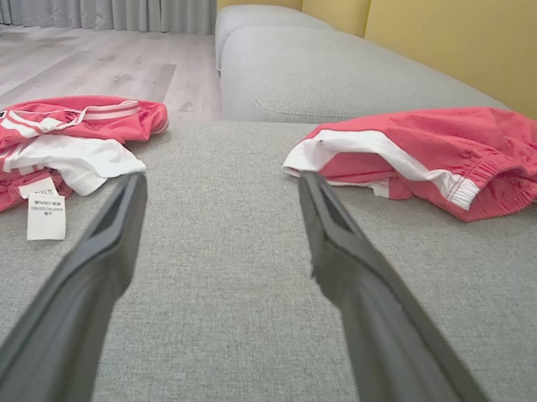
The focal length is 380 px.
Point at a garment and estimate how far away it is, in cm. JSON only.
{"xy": [56, 138], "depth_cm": 33.1}
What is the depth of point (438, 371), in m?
0.05
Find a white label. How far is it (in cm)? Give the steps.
Pixel: (46, 206)
Edge pixels: (46, 195), (46, 238)
Apparent span = 238 - 195 = 43 px
Actual span ≈ 3.1 cm
Depth = focal length * actual span / apparent span = 380 * 3.1 / 43 = 27.4 cm
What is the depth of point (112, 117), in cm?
41.4
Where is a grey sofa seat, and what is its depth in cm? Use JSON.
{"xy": [304, 75], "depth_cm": 81.7}
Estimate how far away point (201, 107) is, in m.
1.70
